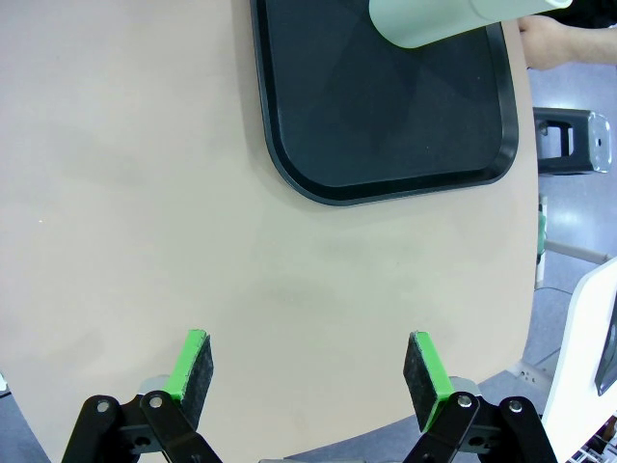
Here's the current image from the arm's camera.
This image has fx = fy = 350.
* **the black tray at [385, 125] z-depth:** 28.1 cm
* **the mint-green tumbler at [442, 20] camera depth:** 20.0 cm
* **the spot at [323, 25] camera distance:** 24.9 cm
